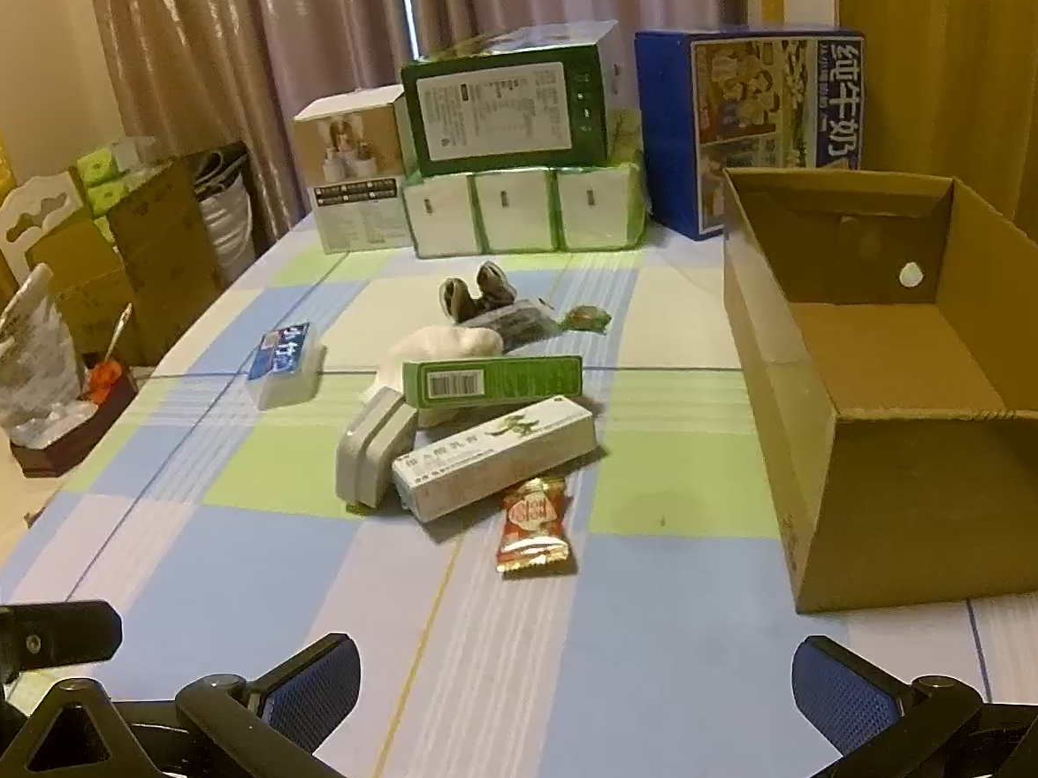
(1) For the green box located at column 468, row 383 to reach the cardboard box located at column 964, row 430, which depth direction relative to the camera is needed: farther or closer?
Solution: closer
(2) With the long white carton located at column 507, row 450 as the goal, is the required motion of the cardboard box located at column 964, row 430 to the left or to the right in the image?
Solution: left
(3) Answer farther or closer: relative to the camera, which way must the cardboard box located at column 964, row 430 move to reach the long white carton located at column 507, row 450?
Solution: farther
